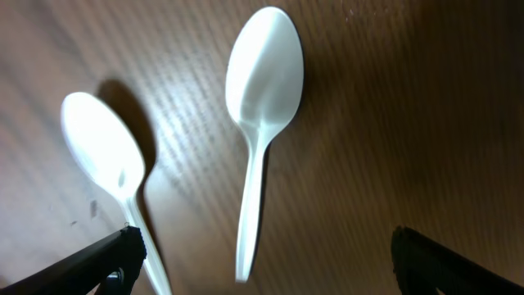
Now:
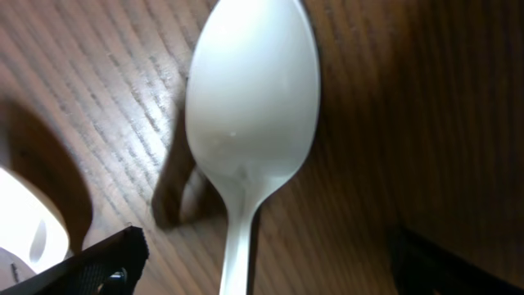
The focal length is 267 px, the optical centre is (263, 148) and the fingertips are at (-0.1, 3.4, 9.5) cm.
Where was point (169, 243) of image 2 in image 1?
[206, 179]
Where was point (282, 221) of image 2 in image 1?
[283, 160]
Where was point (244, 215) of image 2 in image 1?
[257, 154]
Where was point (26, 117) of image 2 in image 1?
[122, 90]
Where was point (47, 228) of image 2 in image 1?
[125, 169]
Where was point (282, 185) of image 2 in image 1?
[280, 132]
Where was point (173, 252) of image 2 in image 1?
[209, 186]
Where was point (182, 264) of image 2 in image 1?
[214, 195]
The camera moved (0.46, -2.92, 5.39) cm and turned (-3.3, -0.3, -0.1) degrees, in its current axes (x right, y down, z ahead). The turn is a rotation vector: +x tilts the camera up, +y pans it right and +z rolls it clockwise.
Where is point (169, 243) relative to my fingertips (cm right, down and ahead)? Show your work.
In image 1: (206, 179)
Lens distortion: small
With the camera's turn undone = (206, 179) rotated by (3.3, 0.3, 0.1) degrees = (208, 163)
Parallax in y = 163 - 243 = -80 px
Pixels from centre = 163 - 148 = 15 px
Depth = (focal length * move down - pixels from centre * move ahead) / parallax = (267 * (-2.92) - 15 * 5.39) / (-80) = (-779.64 - 80.85) / (-80) = -860.49 / (-80) = 10.8 cm
Right of the camera = (x - centre x) * depth / focal length = (169 - 263) * 10.8 / 267 = -3.8 cm
Down from the camera = (y - centre y) * depth / focal length = (243 - 148) * 10.8 / 267 = 3.8 cm
Offset = (right, down, depth) - fingertips = (-3.8, 3.8, 10.8) - (-0.1, 3.4, 9.5) = (-3.7, 0.4, 1.3) cm
Would closing now pinch that exact spot? maybe
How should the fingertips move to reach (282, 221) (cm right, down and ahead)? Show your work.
In image 1: (283, 160)
Lens distortion: small
With the camera's turn undone = (283, 160) rotated by (3.3, 0.3, 0.1) degrees = (284, 145)
Parallax in y = 145 - 221 = -76 px
Pixels from centre = 145 - 148 = -3 px
Depth = (focal length * move down - pixels from centre * move ahead) / parallax = (267 * (-2.92) - (-3) * 5.39) / (-76) = (-779.64 - (-16.17)) / (-76) = -763.47 / (-76) = 10.0 cm
Right of the camera = (x - centre x) * depth / focal length = (282 - 263) * 10.0 / 267 = 0.7 cm
Down from the camera = (y - centre y) * depth / focal length = (221 - 148) * 10.0 / 267 = 2.7 cm
Offset = (right, down, depth) - fingertips = (0.7, 2.7, 10.0) - (-0.1, 3.4, 9.5) = (0.8, -0.7, 0.5) cm
Would closing now pinch that exact spot? maybe
